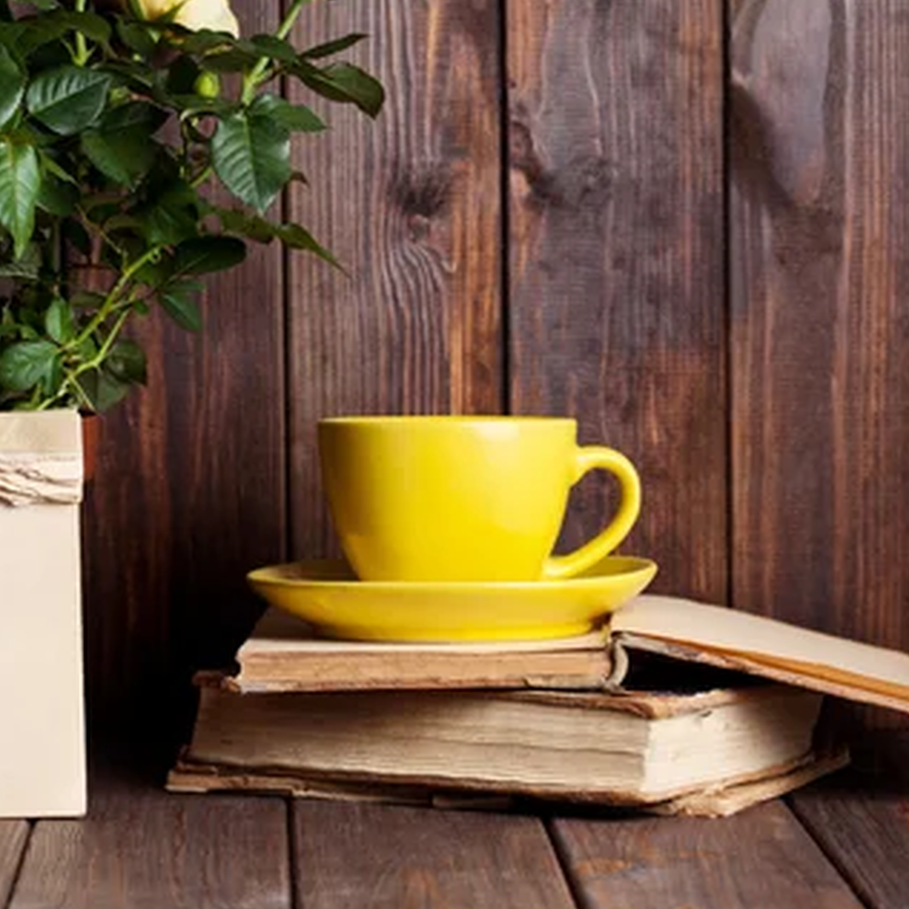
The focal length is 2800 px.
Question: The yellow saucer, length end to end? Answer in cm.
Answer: 14.2

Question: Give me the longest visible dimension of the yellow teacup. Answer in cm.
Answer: 11.7

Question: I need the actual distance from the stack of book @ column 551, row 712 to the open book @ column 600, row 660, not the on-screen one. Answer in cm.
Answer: 2.6

